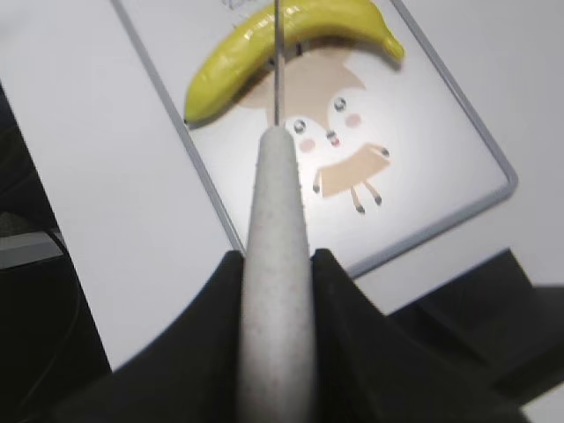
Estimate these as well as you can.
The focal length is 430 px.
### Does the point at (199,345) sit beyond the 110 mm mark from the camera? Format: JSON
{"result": false}

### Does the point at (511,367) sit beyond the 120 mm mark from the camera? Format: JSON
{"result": true}

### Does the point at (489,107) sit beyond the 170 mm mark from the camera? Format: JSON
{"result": true}

